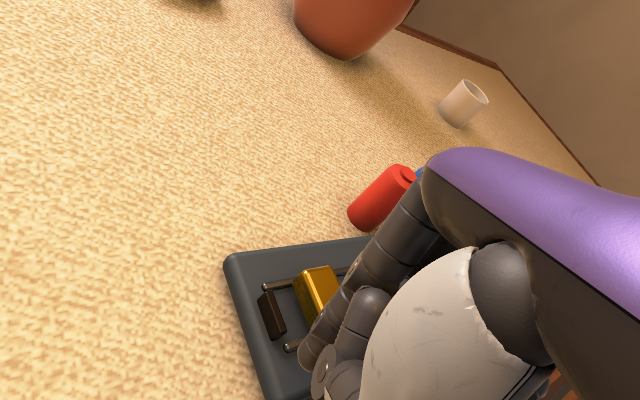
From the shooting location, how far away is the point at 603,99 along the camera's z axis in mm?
1681

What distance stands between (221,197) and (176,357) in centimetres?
16.2

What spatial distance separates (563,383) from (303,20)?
0.67 m

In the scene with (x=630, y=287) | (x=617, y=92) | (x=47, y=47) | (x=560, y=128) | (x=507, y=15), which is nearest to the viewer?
(x=630, y=287)

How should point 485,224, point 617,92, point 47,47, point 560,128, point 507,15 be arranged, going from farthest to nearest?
point 507,15 > point 560,128 > point 617,92 > point 47,47 > point 485,224

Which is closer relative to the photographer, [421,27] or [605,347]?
[605,347]

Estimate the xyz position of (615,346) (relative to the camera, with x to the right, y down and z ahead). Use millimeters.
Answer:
(62, 31, 82)

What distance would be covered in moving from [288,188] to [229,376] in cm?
22.0

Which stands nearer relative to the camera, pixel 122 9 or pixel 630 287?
pixel 630 287

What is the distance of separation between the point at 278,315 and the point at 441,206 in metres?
0.18

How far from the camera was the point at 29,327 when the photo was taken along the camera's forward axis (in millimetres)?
252

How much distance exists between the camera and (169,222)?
0.35 meters

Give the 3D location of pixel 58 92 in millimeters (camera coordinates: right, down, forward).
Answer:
(-244, -100, 367)

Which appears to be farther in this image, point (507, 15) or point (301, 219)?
point (507, 15)

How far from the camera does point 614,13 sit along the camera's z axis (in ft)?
5.39

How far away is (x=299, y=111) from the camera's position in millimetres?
569

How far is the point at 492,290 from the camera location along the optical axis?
0.12 metres

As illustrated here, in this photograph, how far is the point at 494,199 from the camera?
5.46 inches

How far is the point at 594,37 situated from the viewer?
169.9cm

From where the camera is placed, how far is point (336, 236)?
0.46 metres

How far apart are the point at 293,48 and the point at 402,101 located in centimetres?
25.2

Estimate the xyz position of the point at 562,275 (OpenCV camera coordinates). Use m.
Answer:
(0.061, 0.019, 0.099)

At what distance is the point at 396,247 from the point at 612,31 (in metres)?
1.99
